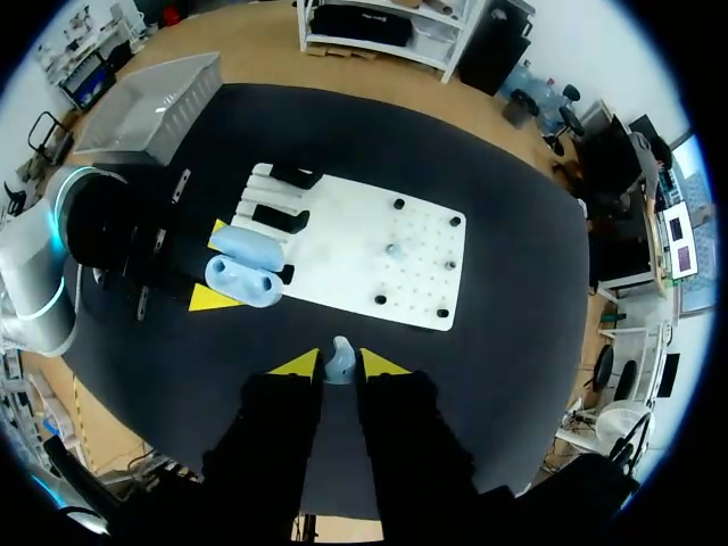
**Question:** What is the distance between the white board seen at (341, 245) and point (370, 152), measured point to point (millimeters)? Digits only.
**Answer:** 145

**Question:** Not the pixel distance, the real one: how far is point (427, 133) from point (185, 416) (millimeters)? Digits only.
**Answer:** 560

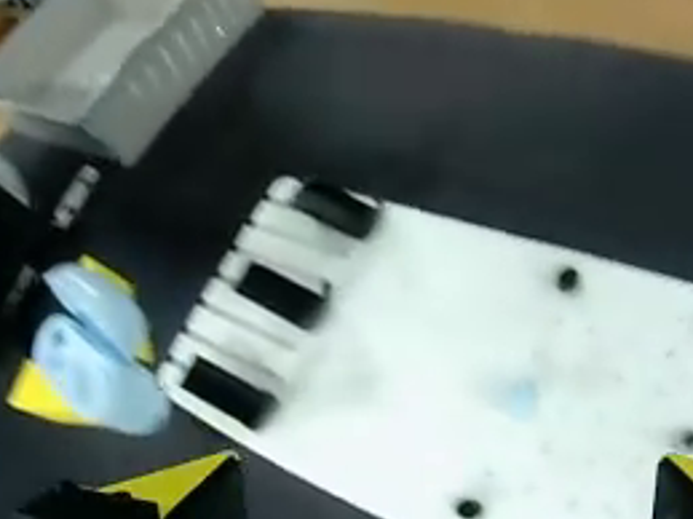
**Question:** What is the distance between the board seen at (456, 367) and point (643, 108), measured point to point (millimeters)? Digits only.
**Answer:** 203

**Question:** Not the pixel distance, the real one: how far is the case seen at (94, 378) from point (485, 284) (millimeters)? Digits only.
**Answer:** 194

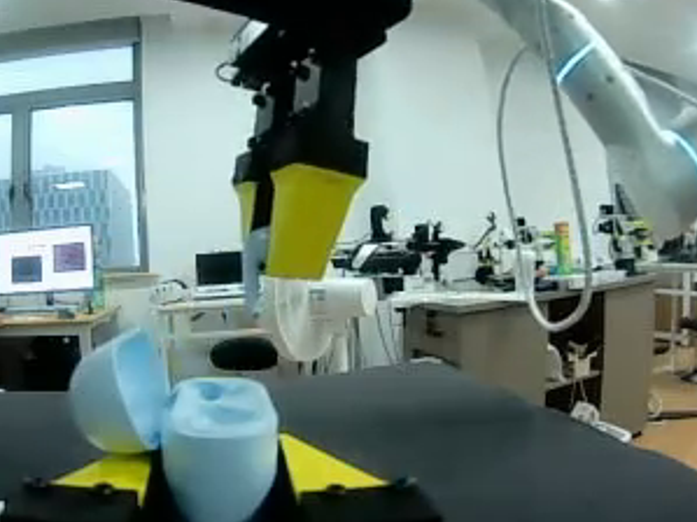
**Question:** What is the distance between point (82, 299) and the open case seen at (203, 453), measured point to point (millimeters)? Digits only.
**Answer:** 2442

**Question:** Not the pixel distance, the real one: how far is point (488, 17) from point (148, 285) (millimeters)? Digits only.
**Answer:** 2909

